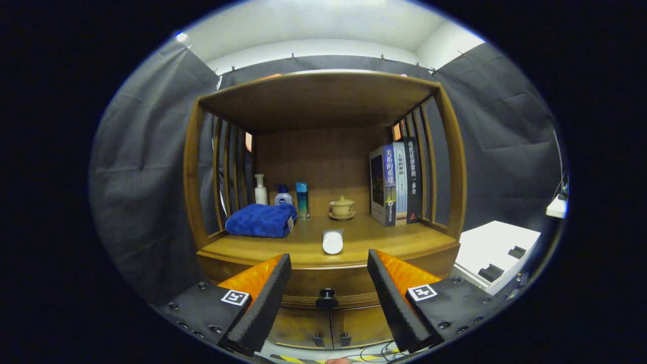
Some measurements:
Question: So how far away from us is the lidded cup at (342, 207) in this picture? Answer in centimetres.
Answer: 53.9 centimetres.

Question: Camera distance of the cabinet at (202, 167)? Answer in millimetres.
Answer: 937 millimetres.

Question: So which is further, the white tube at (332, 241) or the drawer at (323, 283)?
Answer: The white tube.

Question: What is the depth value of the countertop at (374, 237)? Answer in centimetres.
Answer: 36.2 centimetres.

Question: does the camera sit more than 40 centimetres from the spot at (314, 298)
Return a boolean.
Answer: False

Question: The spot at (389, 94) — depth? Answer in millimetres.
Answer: 328 millimetres.

